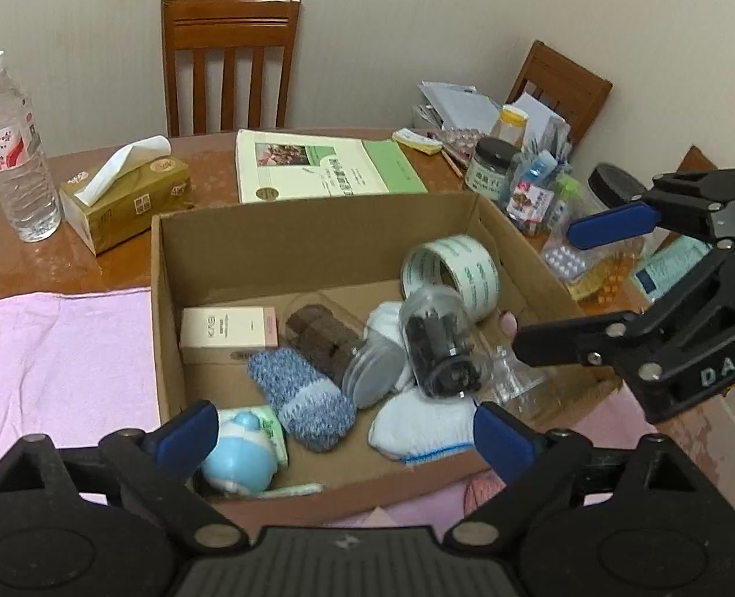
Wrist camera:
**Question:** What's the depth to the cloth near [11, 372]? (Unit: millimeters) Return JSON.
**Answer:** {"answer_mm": 281}

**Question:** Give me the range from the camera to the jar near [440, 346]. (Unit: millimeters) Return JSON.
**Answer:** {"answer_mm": 293}

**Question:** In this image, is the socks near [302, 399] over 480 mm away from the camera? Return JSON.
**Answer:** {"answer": false}

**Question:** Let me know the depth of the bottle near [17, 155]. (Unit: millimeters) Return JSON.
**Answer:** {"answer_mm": 317}

